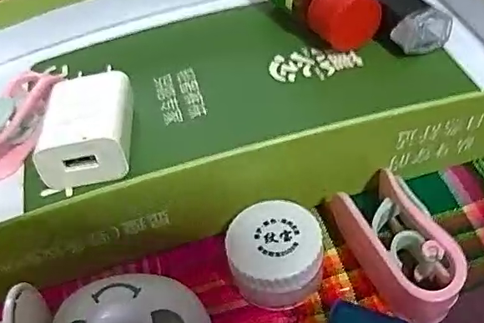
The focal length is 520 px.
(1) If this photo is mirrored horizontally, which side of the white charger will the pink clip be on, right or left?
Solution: right
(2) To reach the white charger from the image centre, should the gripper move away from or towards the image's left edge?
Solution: towards
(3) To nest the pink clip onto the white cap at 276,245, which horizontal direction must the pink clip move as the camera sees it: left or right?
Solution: right
